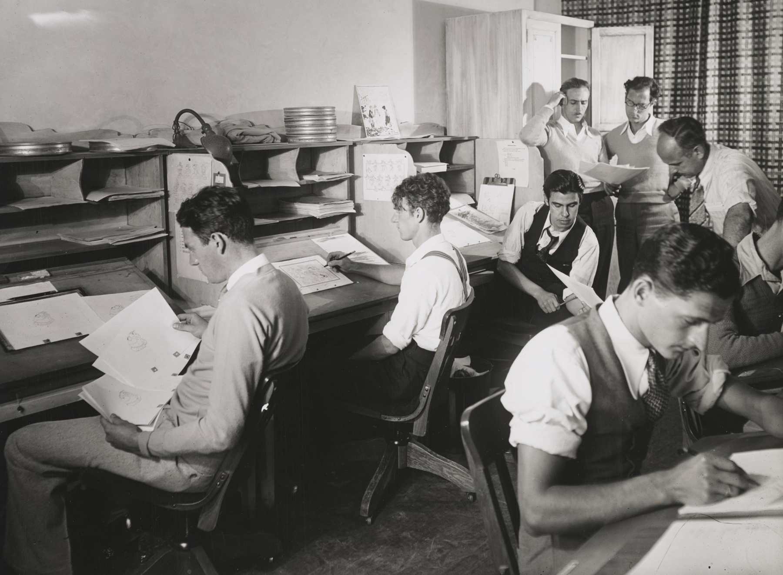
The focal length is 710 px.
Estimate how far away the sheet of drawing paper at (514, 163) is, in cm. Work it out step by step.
Edge pixels: (515, 139), (517, 186)
Actual span ≈ 31.4 cm
Span in pixels = √((517 − 515)² + (186 − 139)²) = 47 px
Distance from the camera = focal length × actual span ÷ span in pixels = 710 × 31.4 ÷ 47 = 474.3 cm
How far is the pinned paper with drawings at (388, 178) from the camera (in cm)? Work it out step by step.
Edge pixels: (362, 173), (415, 173)
Actual span ≈ 28.2 cm
Span in pixels = 415 − 362 = 53 px
Distance from the camera = focal length × actual span ÷ span in pixels = 710 × 28.2 ÷ 53 = 377.8 cm
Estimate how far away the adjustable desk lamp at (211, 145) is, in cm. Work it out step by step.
Edge pixels: (179, 111), (241, 186)
Actual span ≈ 40.0 cm
Span in pixels = √((241 − 179)² + (186 − 111)²) = 97 px
Distance from the camera = focal length × actual span ÷ span in pixels = 710 × 40.0 ÷ 97 = 292.8 cm
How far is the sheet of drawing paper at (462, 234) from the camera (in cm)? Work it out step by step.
Edge pixels: (444, 217), (487, 241)
Actual span ≈ 29.1 cm
Span in pixels = √((487 − 444)² + (241 − 217)²) = 49 px
Distance from the camera = focal length × actual span ÷ span in pixels = 710 × 29.1 ÷ 49 = 421.7 cm
